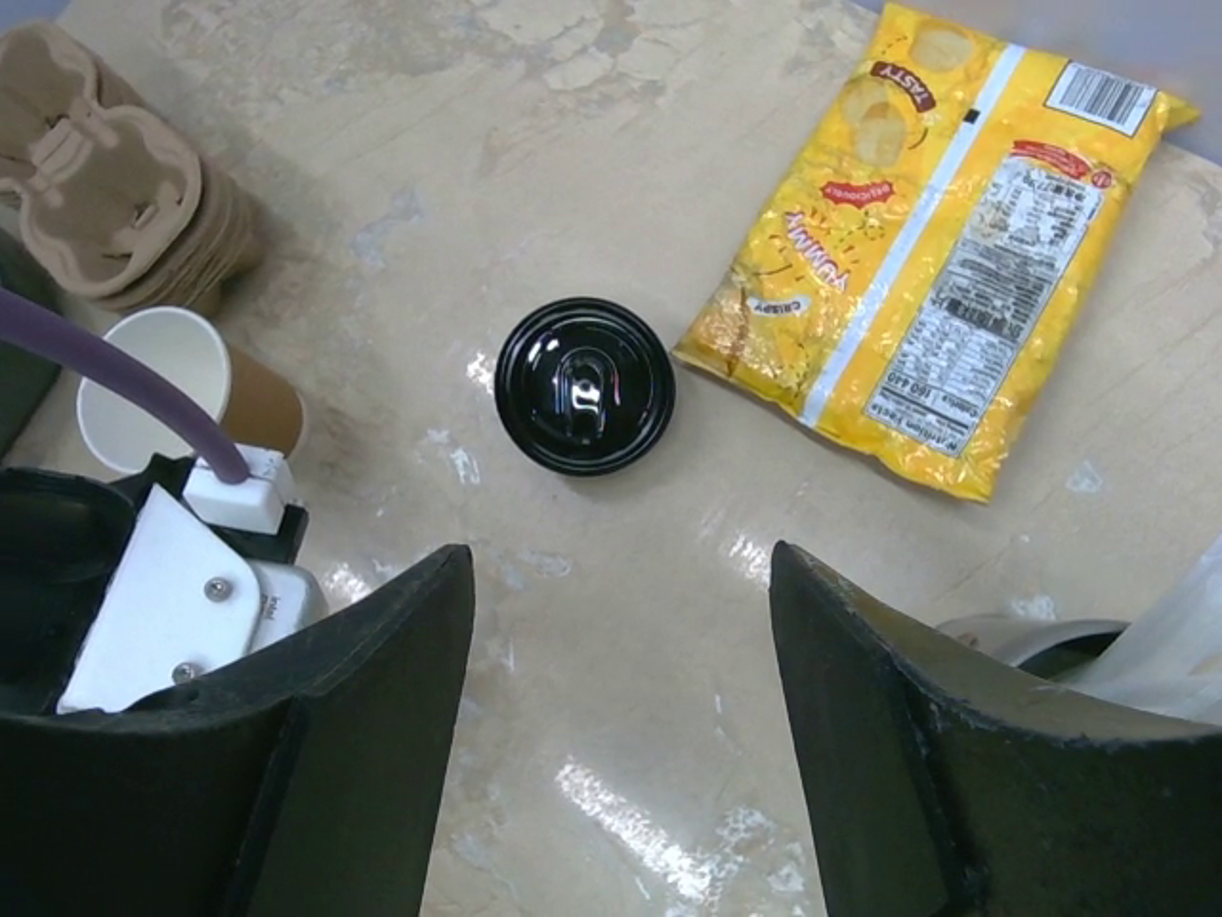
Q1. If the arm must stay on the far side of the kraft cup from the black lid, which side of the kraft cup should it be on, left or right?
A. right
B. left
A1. B. left

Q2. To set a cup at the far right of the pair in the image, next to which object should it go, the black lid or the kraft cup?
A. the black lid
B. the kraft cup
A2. A. the black lid

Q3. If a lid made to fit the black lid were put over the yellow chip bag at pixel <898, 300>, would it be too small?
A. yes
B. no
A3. A. yes

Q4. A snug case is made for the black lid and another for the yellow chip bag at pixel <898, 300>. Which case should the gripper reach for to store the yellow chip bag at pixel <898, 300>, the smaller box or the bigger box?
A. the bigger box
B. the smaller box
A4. A. the bigger box

